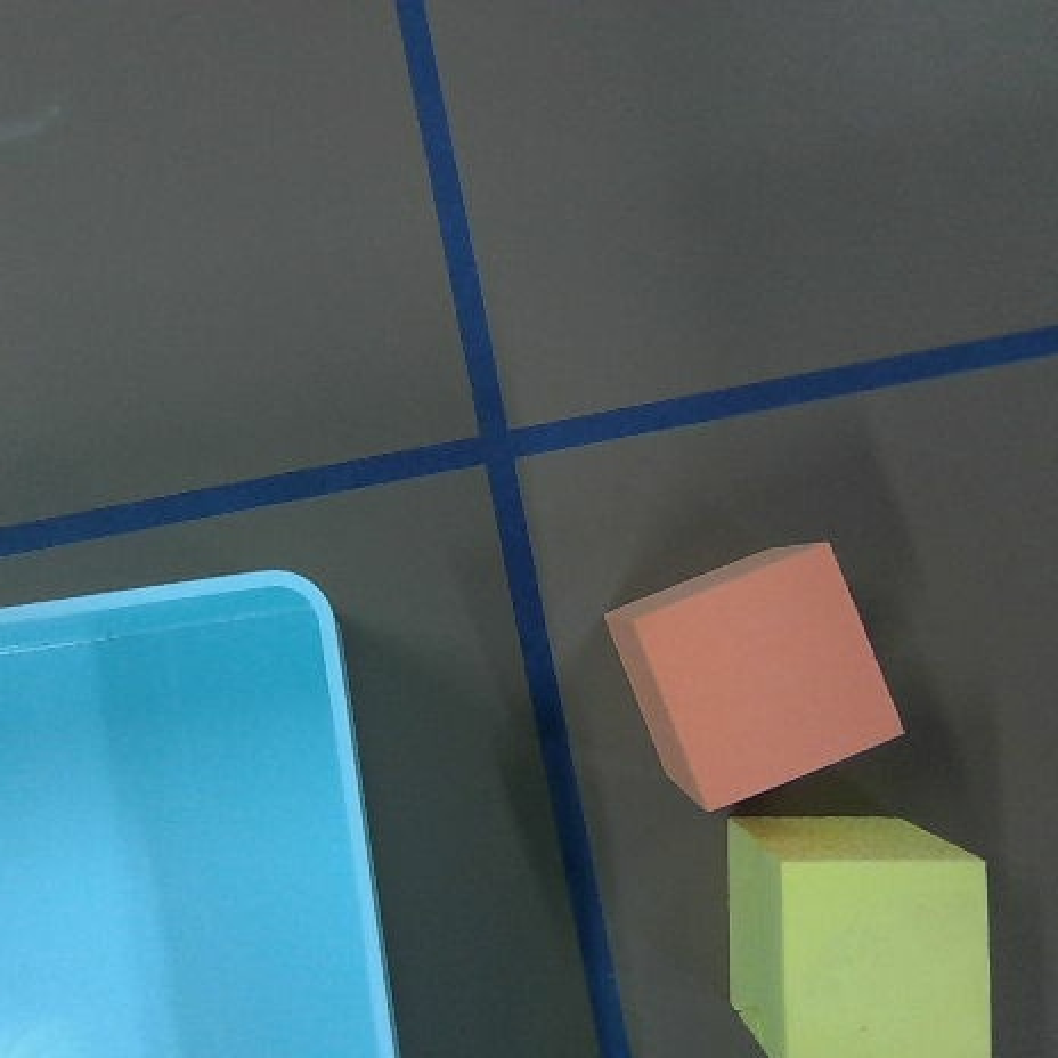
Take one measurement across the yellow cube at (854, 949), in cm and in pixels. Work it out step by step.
Real span ≈ 8.4 cm
Opposite edges: (728, 949), (990, 949)
Apparent span = 990 - 728 = 262 px
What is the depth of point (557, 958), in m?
0.370
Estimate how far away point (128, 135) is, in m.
0.374
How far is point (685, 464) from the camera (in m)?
0.372
